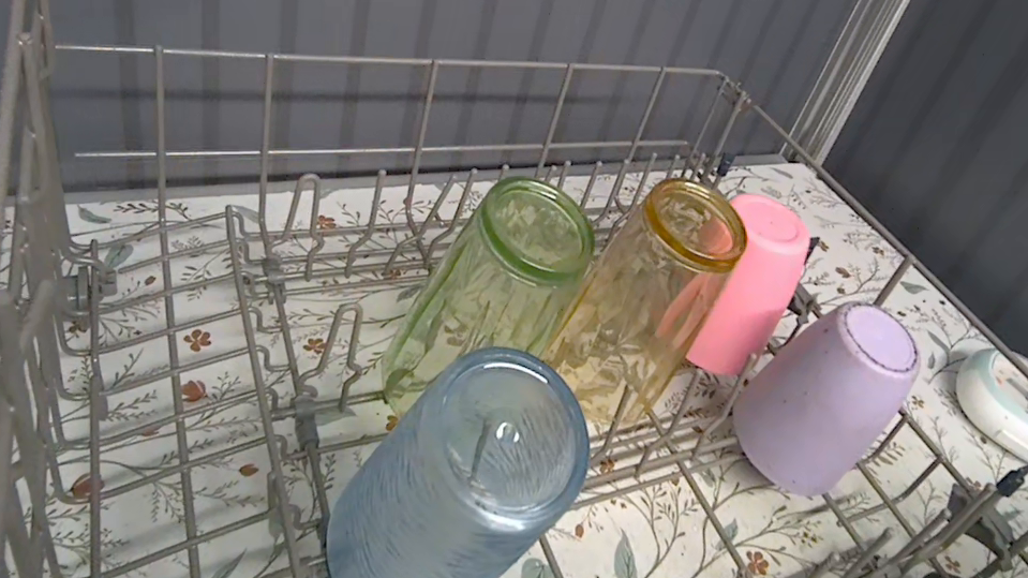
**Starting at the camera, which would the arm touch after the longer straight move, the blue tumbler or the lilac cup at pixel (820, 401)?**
The lilac cup.

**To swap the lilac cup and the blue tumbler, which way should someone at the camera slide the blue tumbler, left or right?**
Right.

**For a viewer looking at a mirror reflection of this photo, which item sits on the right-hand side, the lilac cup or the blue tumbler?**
The blue tumbler.

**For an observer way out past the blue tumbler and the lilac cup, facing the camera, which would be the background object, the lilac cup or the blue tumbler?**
The blue tumbler.

